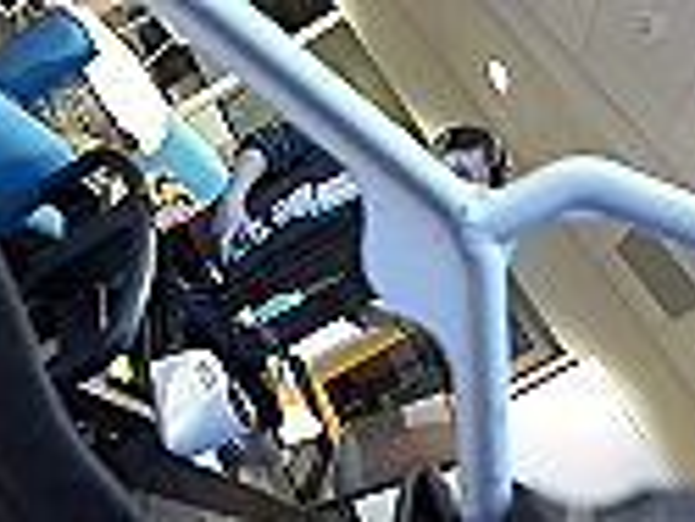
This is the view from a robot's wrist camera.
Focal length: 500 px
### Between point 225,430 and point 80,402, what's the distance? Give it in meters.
0.230

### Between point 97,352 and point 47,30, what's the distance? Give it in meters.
1.461

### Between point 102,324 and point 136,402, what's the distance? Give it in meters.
0.134

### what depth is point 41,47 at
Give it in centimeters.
161.9

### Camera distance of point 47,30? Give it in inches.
63.8

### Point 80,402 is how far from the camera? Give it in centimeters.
68.2

